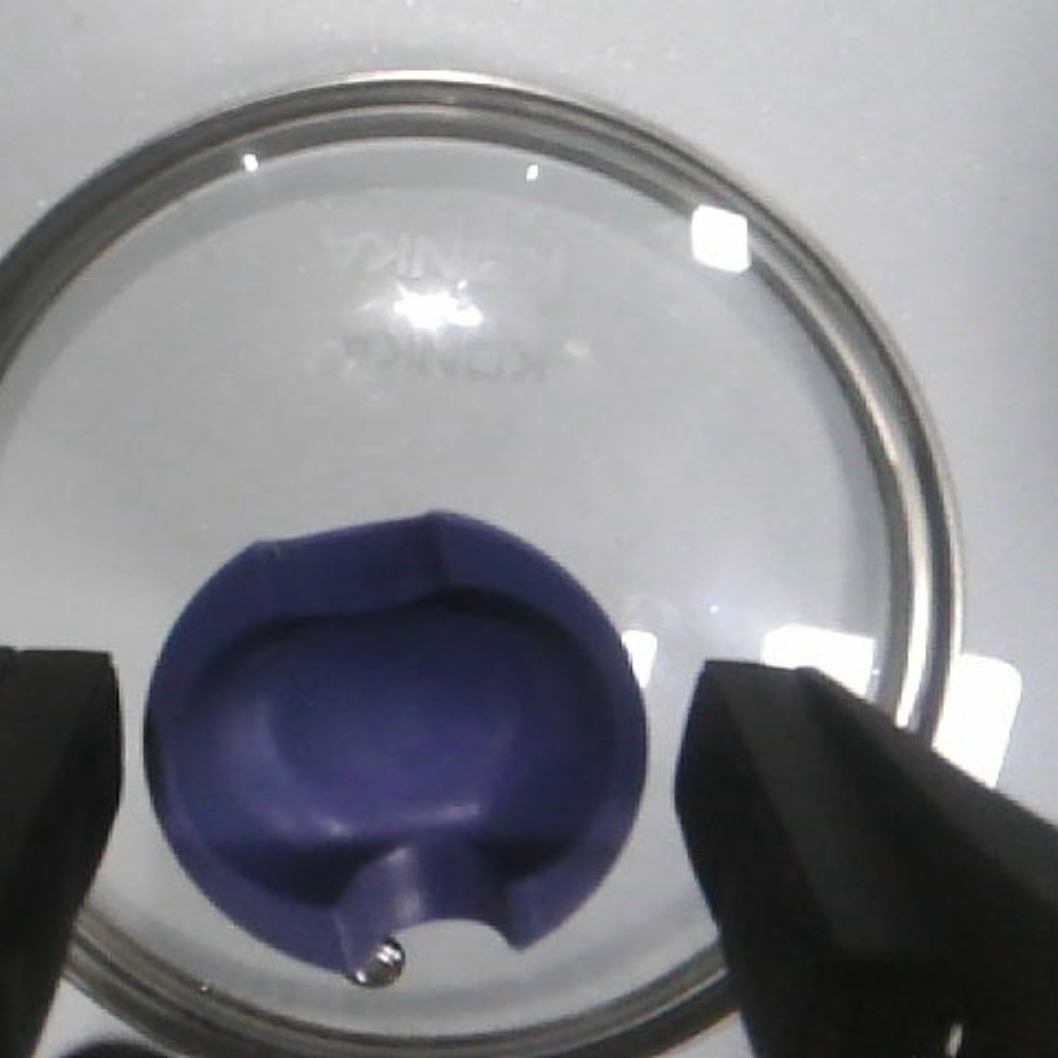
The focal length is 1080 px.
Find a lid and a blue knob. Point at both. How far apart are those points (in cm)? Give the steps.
Lid: at (424, 574), depth ≈ 13.4 cm
Blue knob: at (397, 739), depth ≈ 14.0 cm
Gap in the image plane ≈ 2.2 cm
Depth gap = 14.0 - 13.4 = 0.6 cm
Distance = √(gap in the image plane² + depth gap²) = √(2.2² + 0.6²) = 2.3 cm
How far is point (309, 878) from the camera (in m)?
0.139
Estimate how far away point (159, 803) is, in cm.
13.5
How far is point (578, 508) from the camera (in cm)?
18.5
